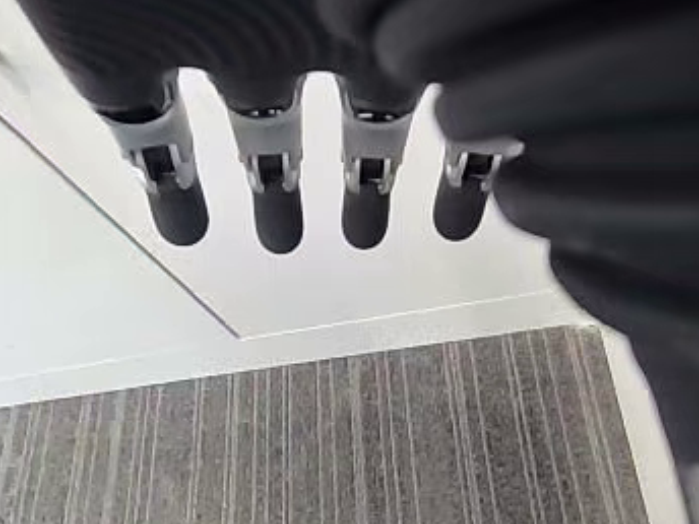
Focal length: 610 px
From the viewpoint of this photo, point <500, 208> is 8.8 centimetres away.
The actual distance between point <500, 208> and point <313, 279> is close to 51.2 centimetres.
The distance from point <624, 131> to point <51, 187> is 47.1 centimetres.
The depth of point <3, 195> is 46.9 centimetres.
